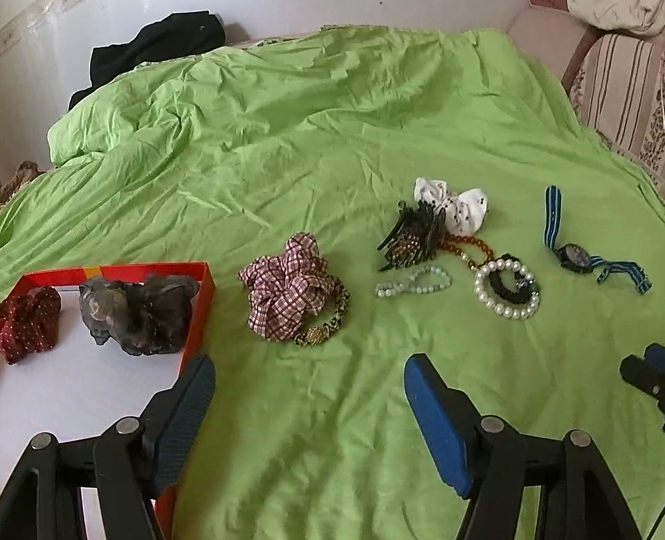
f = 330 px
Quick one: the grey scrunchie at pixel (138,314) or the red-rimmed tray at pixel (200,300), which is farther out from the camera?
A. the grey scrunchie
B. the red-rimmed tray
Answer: B
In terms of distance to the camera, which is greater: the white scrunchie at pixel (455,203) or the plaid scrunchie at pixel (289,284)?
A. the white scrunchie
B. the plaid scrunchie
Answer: A
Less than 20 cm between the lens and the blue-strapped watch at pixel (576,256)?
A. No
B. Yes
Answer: A
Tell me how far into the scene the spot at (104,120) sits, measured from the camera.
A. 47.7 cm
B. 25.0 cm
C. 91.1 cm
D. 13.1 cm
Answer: A
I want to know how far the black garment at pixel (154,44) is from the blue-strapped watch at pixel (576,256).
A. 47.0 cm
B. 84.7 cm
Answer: B
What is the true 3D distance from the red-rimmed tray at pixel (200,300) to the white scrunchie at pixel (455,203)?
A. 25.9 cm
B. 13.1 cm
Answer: A
